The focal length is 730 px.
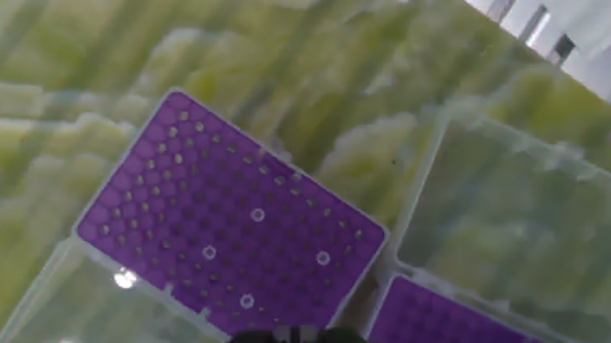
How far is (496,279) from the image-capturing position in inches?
15.53

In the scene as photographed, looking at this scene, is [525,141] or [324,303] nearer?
[324,303]

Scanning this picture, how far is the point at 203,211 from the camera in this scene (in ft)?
1.106

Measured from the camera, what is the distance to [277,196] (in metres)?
0.340

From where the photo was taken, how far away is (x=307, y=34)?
38.5 centimetres

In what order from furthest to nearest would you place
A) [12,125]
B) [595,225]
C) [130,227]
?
[595,225] > [12,125] > [130,227]

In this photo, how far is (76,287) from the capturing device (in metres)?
0.377

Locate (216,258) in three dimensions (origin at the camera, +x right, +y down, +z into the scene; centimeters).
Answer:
(-4.1, 4.0, 33.8)

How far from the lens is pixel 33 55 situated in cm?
37.5

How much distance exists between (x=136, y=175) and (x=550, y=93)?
0.732 feet

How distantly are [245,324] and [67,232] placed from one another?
4.28 inches

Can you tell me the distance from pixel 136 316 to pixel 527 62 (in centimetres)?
24.7

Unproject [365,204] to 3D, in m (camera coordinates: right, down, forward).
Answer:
(0.032, 0.018, 0.389)

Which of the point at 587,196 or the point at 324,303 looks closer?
the point at 324,303

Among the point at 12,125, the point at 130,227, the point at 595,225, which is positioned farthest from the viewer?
the point at 595,225

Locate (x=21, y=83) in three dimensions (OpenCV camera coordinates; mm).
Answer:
(-145, -45, 374)

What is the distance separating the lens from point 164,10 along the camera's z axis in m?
0.379

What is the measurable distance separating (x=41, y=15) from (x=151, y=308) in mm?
161

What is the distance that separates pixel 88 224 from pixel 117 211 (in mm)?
14

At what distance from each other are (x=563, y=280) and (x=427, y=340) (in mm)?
99

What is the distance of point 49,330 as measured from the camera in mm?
376

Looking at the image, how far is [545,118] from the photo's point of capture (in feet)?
1.299
